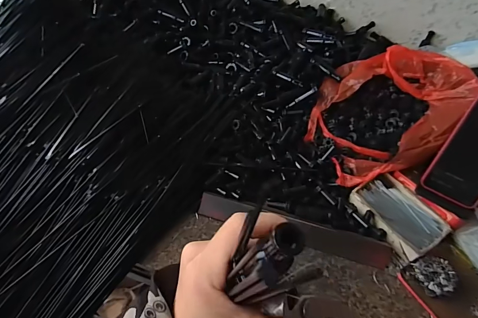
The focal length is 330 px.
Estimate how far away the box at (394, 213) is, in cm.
51.9
